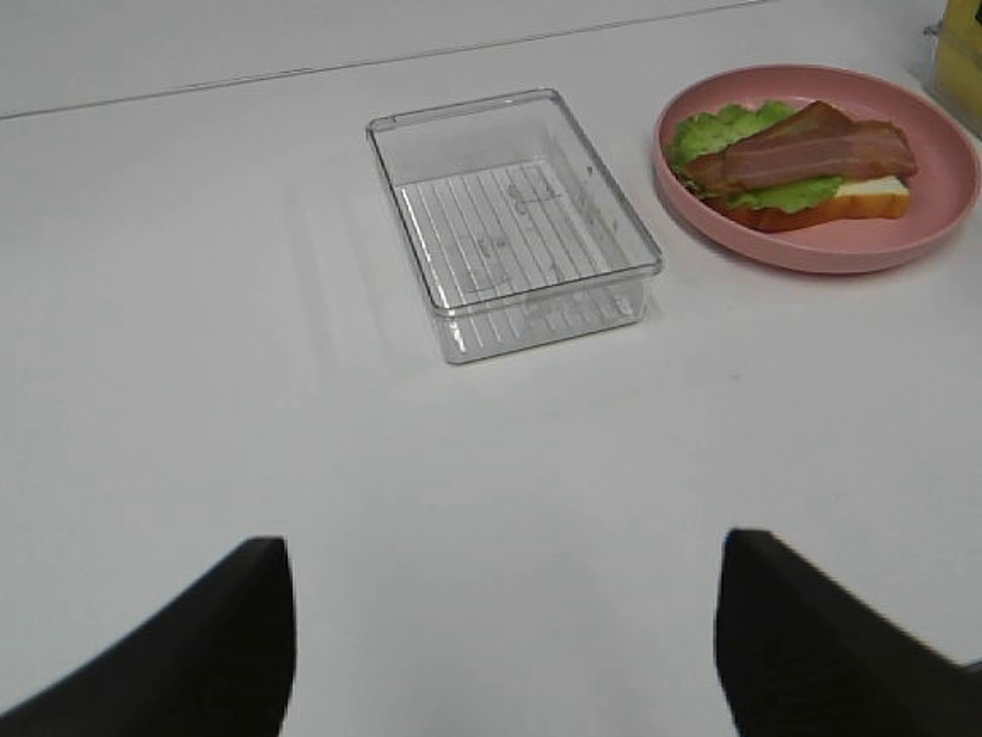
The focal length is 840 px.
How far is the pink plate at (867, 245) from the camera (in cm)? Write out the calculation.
True size: about 20.3 cm
Opposite edges: (654, 153), (980, 185)
Apparent size = sqrt((980 - 654)^2 + (185 - 153)^2) = 328 px
Distance from the camera = focal length * true size / apparent size = 840 * 20.3 / 328 = 52.0 cm
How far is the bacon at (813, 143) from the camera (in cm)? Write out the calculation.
True size: about 12.7 cm
Opposite edges: (715, 153), (903, 135)
Apparent size = sqrt((903 - 715)^2 + (153 - 135)^2) = 189 px
Distance from the camera = focal length * true size / apparent size = 840 * 12.7 / 189 = 56.4 cm
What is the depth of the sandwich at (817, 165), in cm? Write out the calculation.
True size: about 15.9 cm
Opposite edges: (669, 165), (916, 165)
Apparent size = 916 - 669 = 247 px
Distance from the camera = focal length * true size / apparent size = 840 * 15.9 / 247 = 54.1 cm
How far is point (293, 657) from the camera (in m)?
0.119
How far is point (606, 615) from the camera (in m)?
0.379
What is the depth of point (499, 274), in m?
0.527
